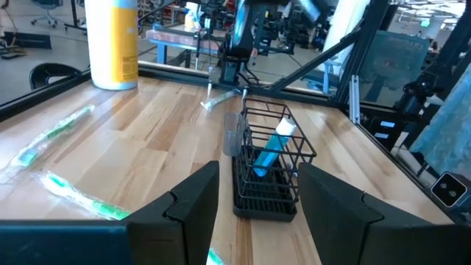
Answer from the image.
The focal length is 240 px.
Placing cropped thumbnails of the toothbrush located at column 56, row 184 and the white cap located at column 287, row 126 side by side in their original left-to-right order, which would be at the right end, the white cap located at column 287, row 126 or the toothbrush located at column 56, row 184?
The white cap

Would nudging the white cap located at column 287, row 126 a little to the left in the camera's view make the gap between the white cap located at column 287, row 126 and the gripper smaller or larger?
Smaller

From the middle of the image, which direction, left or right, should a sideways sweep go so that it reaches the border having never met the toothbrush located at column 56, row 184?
Right

